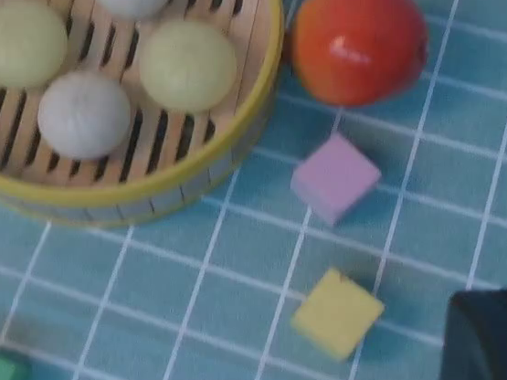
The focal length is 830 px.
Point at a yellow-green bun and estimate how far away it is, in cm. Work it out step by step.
Position in the image: (19, 34)
Opposite edges: (18, 1), (18, 88)
Size in the image = 88 − 1 = 87 px
True size ≈ 5.0 cm
Distance from the camera = focal length × true size / size in the image = 830 × 5.0 / 87 = 47.7 cm
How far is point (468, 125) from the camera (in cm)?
49.4
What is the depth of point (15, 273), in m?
0.49
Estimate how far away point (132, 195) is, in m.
0.44
